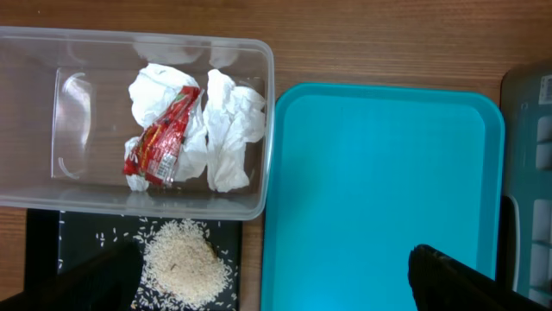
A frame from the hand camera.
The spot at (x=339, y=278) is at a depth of 379 mm.
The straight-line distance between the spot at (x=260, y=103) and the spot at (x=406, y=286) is 316 mm.
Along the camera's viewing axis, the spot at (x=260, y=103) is 361 mm out.
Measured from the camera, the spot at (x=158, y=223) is 382 mm away.
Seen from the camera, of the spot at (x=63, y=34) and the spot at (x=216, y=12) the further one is the spot at (x=216, y=12).
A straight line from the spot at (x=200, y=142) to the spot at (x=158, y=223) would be 129 mm long.
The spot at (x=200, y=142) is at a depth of 358 mm.
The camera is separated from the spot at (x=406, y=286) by 379 mm.
